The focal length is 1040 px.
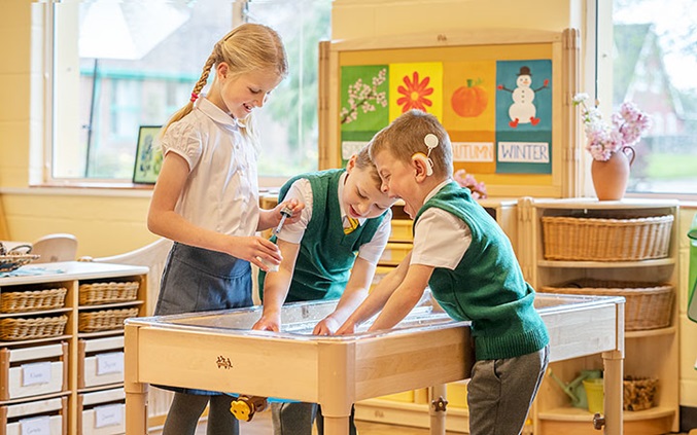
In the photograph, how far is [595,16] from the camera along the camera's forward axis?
14.0 ft

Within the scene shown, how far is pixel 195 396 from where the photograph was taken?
2.20 meters

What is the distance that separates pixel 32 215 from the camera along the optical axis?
17.8 feet

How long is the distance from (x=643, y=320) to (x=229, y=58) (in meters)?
2.27

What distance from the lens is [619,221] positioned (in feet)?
12.5

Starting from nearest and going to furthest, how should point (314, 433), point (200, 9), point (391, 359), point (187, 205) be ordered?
1. point (391, 359)
2. point (187, 205)
3. point (314, 433)
4. point (200, 9)

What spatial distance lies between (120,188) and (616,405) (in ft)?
10.2

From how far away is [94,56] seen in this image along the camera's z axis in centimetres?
551

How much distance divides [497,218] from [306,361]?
2.11m

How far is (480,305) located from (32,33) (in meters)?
4.01

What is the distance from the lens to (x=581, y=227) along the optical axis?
3840mm

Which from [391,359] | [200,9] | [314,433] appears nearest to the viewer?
[391,359]

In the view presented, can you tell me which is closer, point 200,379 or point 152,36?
point 200,379

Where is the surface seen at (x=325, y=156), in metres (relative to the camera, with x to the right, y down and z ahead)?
(-0.10, -0.26, 4.52)

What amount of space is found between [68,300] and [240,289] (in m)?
1.33

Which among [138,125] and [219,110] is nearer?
[219,110]

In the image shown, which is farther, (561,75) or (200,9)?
(200,9)

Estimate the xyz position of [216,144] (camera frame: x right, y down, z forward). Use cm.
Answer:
(-28, -16, 224)

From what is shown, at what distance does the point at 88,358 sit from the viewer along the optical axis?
352cm

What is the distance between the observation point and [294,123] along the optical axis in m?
4.96

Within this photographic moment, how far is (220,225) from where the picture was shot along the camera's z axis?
224 centimetres

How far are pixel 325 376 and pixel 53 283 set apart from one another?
196 centimetres

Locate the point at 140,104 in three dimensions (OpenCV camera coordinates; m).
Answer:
(-1.08, -0.59, 5.40)
